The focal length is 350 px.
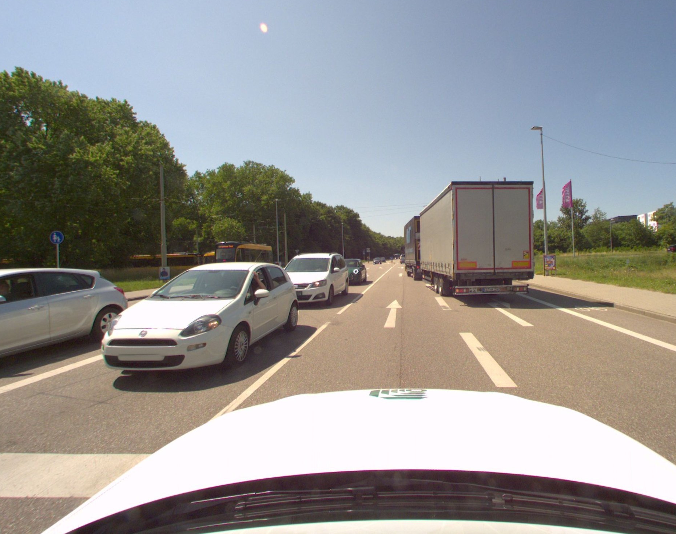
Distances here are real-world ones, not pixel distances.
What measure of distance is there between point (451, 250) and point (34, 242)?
41.7 meters

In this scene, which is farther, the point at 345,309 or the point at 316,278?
the point at 316,278

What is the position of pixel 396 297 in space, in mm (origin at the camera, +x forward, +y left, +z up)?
(12884, -2265, -1124)

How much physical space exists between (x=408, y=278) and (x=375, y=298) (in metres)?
10.7

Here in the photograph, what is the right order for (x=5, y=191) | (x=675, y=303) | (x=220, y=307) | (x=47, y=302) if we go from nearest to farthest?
(x=220, y=307) < (x=47, y=302) < (x=675, y=303) < (x=5, y=191)

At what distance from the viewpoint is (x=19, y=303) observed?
249 inches

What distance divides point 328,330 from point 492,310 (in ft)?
16.0

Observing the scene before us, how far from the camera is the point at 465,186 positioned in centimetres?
977

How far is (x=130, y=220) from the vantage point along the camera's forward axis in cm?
4628

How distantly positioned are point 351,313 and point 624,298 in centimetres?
827

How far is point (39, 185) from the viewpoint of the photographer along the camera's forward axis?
31383 millimetres

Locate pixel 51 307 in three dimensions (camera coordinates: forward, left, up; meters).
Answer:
(6.73, 4.63, -0.64)

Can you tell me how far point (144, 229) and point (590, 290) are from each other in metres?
41.3

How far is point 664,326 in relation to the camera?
643cm

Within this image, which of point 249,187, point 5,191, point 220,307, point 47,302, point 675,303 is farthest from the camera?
point 249,187

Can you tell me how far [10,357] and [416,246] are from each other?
52.3 ft

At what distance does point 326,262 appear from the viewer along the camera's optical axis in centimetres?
1319

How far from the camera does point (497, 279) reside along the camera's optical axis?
36.8 feet

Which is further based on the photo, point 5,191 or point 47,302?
point 5,191

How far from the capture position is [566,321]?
7.42 meters

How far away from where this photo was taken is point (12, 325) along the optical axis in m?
6.17

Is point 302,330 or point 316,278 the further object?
point 316,278

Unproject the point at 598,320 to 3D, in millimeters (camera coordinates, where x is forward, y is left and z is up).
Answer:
(7329, -6022, -1231)
